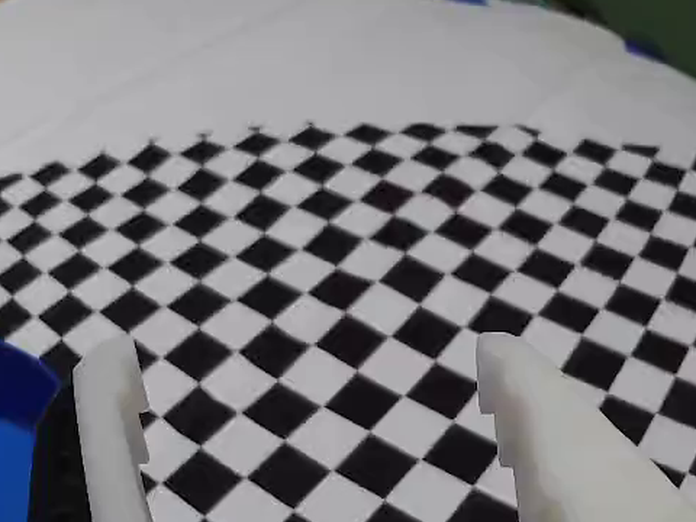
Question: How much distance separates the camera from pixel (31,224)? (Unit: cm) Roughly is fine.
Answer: 35cm

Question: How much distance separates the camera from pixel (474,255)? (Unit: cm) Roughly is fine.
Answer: 33cm

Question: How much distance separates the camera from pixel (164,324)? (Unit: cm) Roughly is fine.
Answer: 30cm

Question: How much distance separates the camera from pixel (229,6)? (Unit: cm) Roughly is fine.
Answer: 56cm

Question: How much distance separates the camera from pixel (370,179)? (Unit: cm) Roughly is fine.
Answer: 37cm

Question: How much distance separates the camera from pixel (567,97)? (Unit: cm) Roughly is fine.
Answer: 44cm

